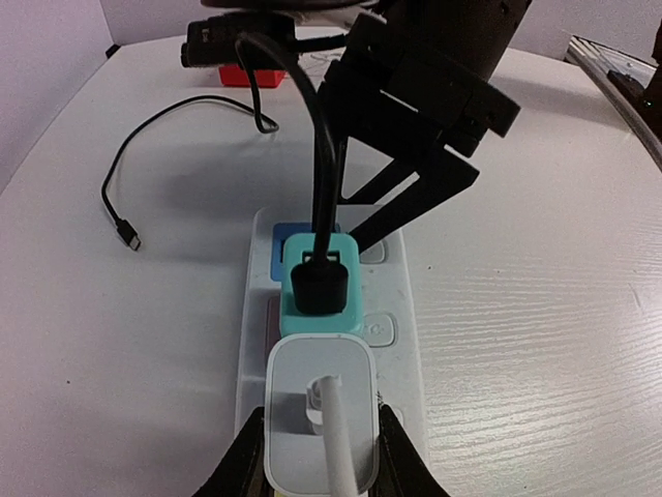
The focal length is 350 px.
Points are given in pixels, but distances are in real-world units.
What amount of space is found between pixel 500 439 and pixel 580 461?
55 millimetres

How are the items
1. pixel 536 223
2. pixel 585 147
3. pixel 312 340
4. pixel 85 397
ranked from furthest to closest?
pixel 585 147
pixel 536 223
pixel 85 397
pixel 312 340

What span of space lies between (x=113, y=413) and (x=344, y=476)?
0.150m

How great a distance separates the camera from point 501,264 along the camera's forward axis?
7.83 inches

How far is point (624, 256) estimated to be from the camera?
7.84 inches

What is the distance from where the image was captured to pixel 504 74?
0.346 metres

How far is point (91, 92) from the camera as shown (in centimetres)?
34.3

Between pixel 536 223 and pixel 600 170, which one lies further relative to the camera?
pixel 600 170

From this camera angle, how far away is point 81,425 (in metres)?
0.144

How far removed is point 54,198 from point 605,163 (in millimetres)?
508

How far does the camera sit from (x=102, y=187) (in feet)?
0.795

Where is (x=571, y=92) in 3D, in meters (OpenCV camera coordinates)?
(0.313, -0.187, 0.335)

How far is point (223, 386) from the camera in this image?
0.530 ft

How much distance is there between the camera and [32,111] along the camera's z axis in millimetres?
311

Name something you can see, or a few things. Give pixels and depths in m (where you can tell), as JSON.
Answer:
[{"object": "white plug", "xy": [322, 415], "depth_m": 0.072}, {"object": "teal plug", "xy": [320, 323]}]

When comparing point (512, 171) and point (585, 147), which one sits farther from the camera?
point (585, 147)

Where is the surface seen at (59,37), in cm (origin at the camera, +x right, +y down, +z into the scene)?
(-35.0, -27.4, 32.6)

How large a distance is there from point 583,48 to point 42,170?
29.11 inches
